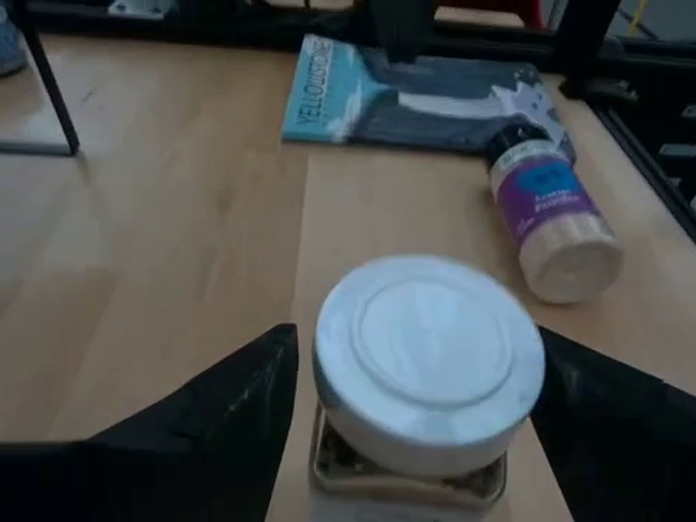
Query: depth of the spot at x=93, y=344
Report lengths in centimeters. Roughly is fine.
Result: Approximately 21 centimeters.
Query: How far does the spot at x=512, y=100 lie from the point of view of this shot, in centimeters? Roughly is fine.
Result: It's about 39 centimeters away.
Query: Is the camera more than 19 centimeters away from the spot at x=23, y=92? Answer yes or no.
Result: Yes.
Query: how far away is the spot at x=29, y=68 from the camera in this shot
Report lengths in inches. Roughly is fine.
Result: Roughly 15 inches.
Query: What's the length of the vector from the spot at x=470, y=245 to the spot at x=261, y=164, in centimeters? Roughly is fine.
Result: I get 15 centimeters.
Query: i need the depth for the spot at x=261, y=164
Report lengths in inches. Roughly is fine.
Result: It's about 12 inches away.
